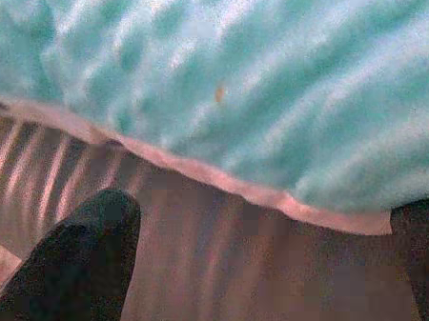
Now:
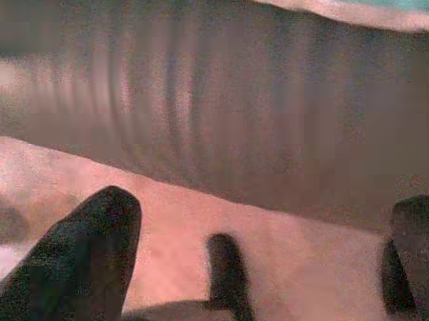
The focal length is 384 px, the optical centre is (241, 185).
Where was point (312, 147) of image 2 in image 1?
[209, 318]
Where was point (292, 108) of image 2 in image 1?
[199, 276]
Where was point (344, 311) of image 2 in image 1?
out of view
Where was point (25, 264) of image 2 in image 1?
on the gripper
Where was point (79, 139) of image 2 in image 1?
out of view
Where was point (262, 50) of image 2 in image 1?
[186, 216]
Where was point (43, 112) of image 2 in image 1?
out of view
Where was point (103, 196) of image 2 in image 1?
on the gripper
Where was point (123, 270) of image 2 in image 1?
on the gripper
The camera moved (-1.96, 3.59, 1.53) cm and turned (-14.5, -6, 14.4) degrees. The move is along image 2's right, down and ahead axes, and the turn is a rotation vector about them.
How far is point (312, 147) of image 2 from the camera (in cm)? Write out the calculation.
In image 1: (209, 318)
Lens distortion: small
With the camera's turn undone = (209, 318) rotated by (14.5, 6, -14.4) degrees = (270, 215)
Shift in y = 215 − 147 = 68 px
Pixels from centre = 215 − 185 = 30 px
Depth = (focal length × move down − pixels from centre × move ahead) ÷ shift = (384 × 3.59 − 30 × 1.53) ÷ 68 = (1378.56 − 45.9) ÷ 68 = 1332.66 ÷ 68 = 19.6 cm
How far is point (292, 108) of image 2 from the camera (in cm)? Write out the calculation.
In image 1: (199, 276)
Lens distortion: small
With the camera's turn undone = (199, 276) rotated by (14.5, 6, -14.4) degrees = (251, 180)
Shift in y = 180 − 108 = 72 px
Pixels from centre = 180 − 185 = -5 px
Depth = (focal length × move down − pixels from centre × move ahead) ÷ shift = (384 × 3.59 − (-5) × 1.53) ÷ 72 = (1378.56 − (-7.65)) ÷ 72 = 1386.21 ÷ 72 = 19.3 cm
